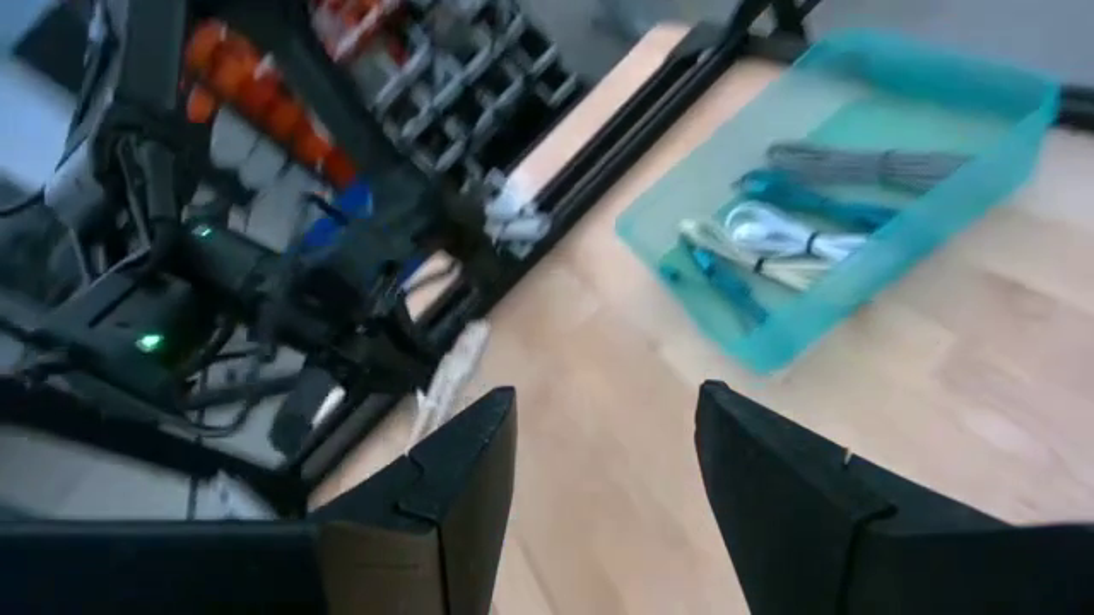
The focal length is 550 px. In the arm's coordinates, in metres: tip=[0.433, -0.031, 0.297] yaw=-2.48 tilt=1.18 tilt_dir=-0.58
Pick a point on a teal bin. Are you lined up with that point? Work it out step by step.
Teal bin: pixel (855, 188)
Going straight down, the gripper lands: below the picture
Error right in the picture ≈ 0.077 m
Error up in the picture ≈ 0.311 m
Picture right, in the arm's axes = (cos(yaw), sin(yaw)) = (cos(-2.48), sin(-2.48)) = (-0.789, -0.614)
Picture up, in the arm's axes = (-sin(yaw), cos(yaw)) = (0.614, -0.789)
Move = error right · picture right + error up · picture up = 0.077 · (-0.789, -0.614) + 0.311 · (0.614, -0.789) = (0.130, -0.293) m
Target = tip + move = (0.433, -0.031) + (0.130, -0.293) = (0.563, -0.324) m
Length of the move = √(0.130² + (-0.293)²) = 0.321 m
Lined up (within 0.02 m)? 0.321 ≥ 0.02, so no
